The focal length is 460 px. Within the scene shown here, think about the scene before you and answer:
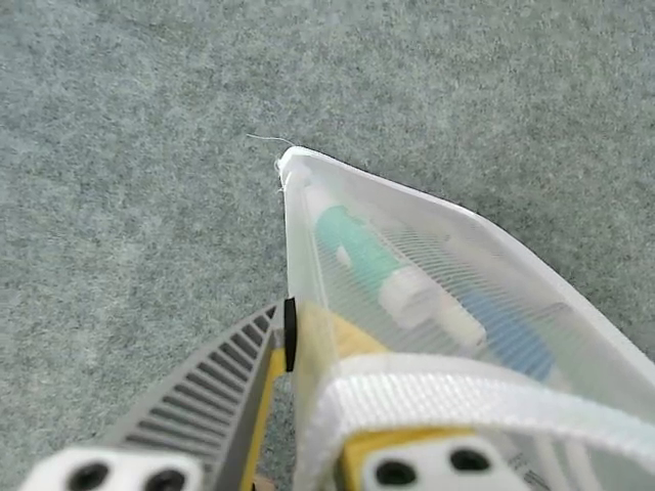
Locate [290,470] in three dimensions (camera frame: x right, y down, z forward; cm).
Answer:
(-1.4, 13.3, 27.2)

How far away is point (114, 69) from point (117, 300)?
12.5cm

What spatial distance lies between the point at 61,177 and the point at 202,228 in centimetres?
7.7

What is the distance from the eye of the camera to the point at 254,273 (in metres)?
0.268

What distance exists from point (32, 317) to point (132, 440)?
20.7cm

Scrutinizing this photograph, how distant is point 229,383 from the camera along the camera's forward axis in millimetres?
98

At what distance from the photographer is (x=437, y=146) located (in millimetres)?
286

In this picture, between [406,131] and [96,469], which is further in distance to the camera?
[406,131]

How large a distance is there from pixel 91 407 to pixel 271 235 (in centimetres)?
13.5

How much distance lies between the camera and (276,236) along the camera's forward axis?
270mm

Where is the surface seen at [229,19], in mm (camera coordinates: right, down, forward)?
(-48, -124, 263)

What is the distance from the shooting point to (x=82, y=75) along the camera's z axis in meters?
0.250

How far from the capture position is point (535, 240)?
29.8 centimetres

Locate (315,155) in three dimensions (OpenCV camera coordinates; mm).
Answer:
(0, -50, 271)

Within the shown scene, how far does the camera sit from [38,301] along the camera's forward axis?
0.816 feet

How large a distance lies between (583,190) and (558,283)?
63 millimetres

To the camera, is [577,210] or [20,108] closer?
[20,108]

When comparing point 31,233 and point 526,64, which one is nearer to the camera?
point 31,233

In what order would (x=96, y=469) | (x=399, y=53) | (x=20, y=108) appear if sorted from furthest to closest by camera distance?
1. (x=399, y=53)
2. (x=20, y=108)
3. (x=96, y=469)

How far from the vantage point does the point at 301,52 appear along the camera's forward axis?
270 mm

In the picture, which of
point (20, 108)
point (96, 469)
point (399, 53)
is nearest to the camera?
point (96, 469)

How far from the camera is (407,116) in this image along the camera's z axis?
28.2 centimetres
